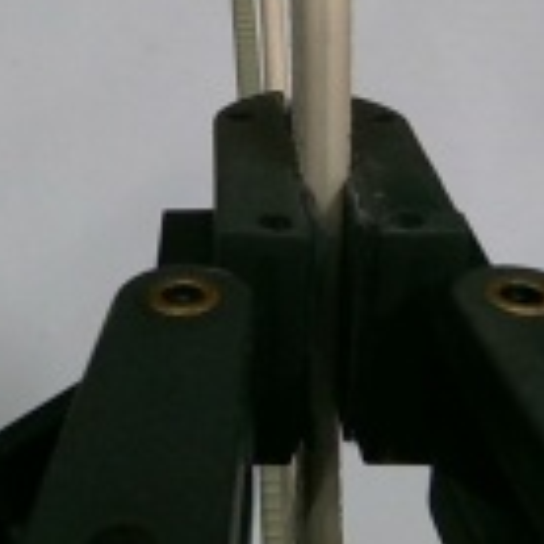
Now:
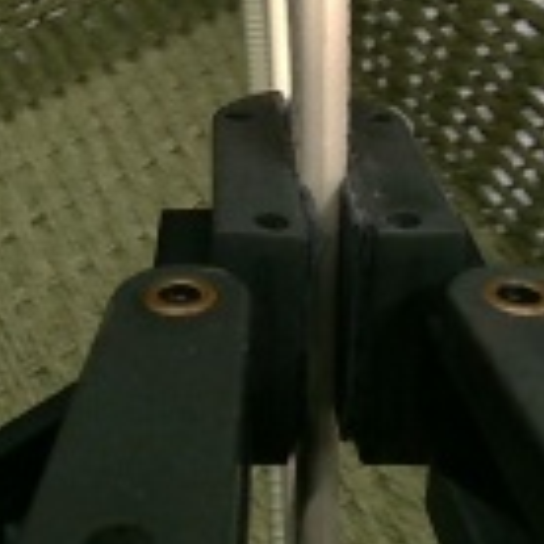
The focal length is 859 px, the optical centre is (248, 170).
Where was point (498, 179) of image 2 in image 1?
out of view
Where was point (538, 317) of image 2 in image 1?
on the gripper
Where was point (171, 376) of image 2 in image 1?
on the gripper
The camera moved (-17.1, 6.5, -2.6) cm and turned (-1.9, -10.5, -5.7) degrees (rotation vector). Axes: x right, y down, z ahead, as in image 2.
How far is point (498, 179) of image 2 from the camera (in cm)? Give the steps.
Match in image 1: out of view, so can't triangulate
Depth by eye ≈ 30.7 cm
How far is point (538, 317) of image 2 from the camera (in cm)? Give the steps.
Match in image 1: it moves with the camera, so can't triangulate
Depth by eye ≈ 7.2 cm
